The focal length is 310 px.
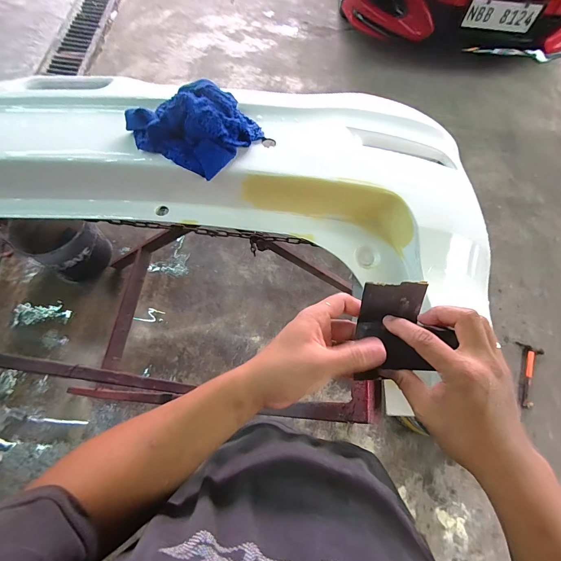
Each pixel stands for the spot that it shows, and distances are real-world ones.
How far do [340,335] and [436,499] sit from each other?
1.286m

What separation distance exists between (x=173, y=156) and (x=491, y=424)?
19.22 inches

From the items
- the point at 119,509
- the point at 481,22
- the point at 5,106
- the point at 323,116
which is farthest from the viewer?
the point at 481,22

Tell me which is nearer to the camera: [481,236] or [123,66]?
[481,236]

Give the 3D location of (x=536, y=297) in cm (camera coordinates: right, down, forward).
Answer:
(134.0, 8.8, 163.9)

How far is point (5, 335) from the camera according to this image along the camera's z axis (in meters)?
1.486

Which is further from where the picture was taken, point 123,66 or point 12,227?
point 123,66

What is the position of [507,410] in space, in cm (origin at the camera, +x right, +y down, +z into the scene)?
(19.7, 11.3, 27.2)

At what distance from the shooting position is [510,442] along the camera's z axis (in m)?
0.262

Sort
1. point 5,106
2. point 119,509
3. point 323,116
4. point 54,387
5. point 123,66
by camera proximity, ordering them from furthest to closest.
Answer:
1. point 123,66
2. point 54,387
3. point 5,106
4. point 323,116
5. point 119,509

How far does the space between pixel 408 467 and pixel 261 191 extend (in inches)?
50.45

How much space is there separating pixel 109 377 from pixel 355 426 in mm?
991

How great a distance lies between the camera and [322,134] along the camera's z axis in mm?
525

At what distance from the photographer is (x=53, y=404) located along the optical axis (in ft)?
4.342

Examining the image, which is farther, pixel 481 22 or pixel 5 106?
pixel 481 22

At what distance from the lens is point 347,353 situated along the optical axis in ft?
0.954

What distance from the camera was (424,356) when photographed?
0.289m

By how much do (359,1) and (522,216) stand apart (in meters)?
1.838

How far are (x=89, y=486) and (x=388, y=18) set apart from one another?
2856mm

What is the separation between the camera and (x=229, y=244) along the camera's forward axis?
5.241 feet

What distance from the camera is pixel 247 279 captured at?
1.569m

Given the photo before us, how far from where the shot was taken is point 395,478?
48.34 inches

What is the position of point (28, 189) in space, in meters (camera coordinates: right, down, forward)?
(-0.836, -0.300, 1.039)
